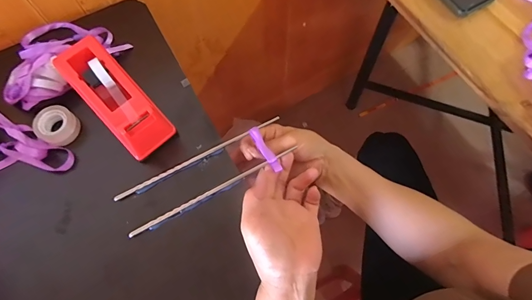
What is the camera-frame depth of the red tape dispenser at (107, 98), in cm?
41.8
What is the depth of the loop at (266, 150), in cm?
42.4
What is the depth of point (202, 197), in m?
0.406
